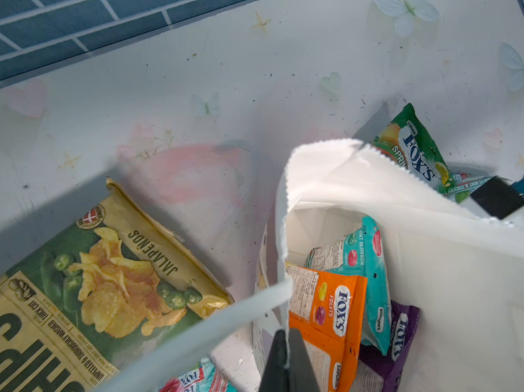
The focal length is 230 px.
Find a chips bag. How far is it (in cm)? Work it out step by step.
Location: (406, 143)
Edge pixels: (390, 122), (453, 181)
Size in pixels = sqrt((453 - 390)^2 + (181 - 122)^2) = 86 px
Physical size: about 13.1 cm
Distance = focal length * physical size / size in pixels = 230 * 13.1 / 86 = 35.0 cm
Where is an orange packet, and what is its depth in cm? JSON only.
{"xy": [327, 302], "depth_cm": 18.6}
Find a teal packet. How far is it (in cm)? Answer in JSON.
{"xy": [352, 255], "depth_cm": 20.0}
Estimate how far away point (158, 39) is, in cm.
33.4
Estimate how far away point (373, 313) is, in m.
0.191
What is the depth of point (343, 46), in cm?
37.1
